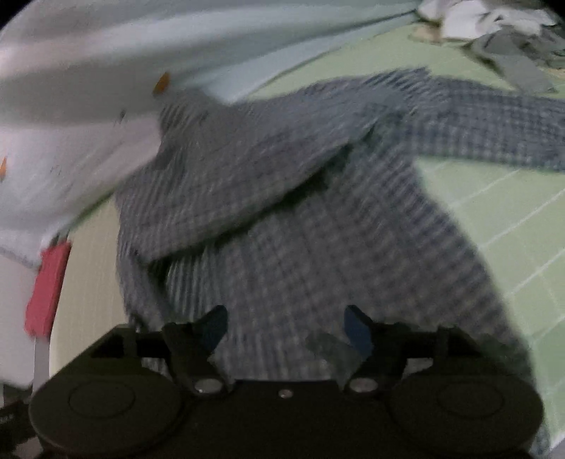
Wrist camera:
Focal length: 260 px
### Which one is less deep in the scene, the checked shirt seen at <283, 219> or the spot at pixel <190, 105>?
the checked shirt seen at <283, 219>

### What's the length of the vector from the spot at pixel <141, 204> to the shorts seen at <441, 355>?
I don't see any shorts in this image.

